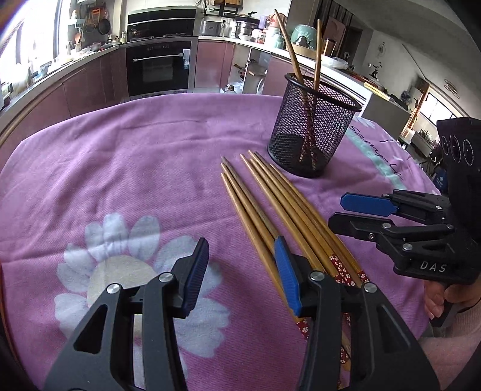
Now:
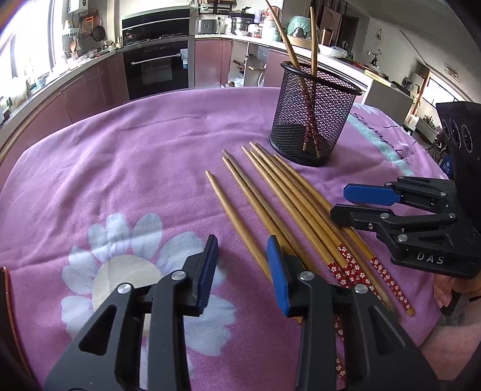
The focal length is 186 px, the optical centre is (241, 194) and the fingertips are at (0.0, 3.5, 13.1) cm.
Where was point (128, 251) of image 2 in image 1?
[125, 252]
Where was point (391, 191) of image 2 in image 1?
[389, 202]
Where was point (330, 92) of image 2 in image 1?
[331, 107]
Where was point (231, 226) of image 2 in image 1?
[228, 233]
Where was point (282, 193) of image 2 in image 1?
[278, 203]
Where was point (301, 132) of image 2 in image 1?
[300, 144]
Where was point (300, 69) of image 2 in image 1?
[303, 81]
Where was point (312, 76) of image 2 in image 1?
[314, 90]
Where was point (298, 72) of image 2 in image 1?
[301, 86]
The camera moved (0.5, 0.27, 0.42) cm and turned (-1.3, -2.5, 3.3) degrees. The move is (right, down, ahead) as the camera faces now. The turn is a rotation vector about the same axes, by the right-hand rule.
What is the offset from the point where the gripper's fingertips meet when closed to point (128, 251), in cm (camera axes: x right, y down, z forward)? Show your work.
Match in image 1: (125, 252)
Lens distortion: significant, but it mostly cancels in the depth
Without the rotation = (125, 252) rotated by (1.3, 2.5, -3.3) degrees = (140, 252)
Disparity in x = 140 - 128 = 12 px
Pixels from centre = 140 - 241 = -101 px
Depth = (focal length * move right - pixels from centre * move ahead) / disparity = (186 * 0.5 - (-101) * 0.42) / 12 = (93 - (-42.42)) / 12 = 135.42 / 12 = 11.3 cm
Right of the camera: about -8.3 cm
Down from the camera: about 4.2 cm
From the fingertips = (right, down, depth) - fingertips = (-8.3, 4.2, 11.3) - (0.0, 3.5, 13.1) = (-8.3, 0.7, -1.8) cm
Between the fingers? no
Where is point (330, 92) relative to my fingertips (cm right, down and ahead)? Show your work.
Match in image 1: (331, 107)
Lens distortion: too large to triangulate
Depth by eye: about 12.6 cm
Right of the camera: about 7.5 cm
Down from the camera: about -8.6 cm
From the fingertips = (right, down, depth) - fingertips = (7.5, -8.6, 12.6) - (0.0, 3.5, 13.1) = (7.5, -12.1, -0.5) cm
Between the fingers? no
